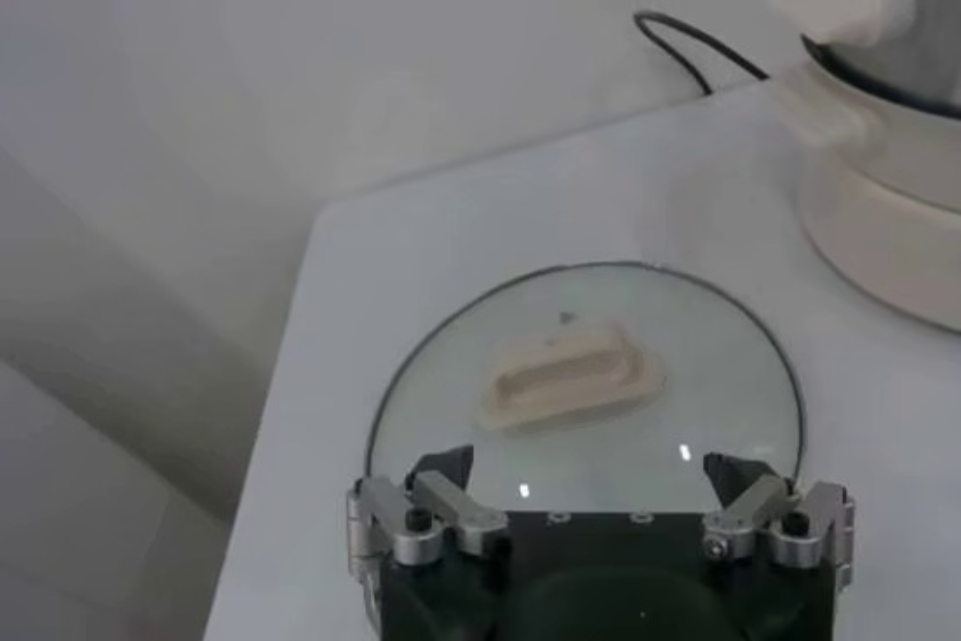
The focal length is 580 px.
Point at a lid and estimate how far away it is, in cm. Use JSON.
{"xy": [604, 373], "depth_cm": 34.6}
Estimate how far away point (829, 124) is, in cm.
31.1
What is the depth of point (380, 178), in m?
0.613
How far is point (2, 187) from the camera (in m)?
0.544
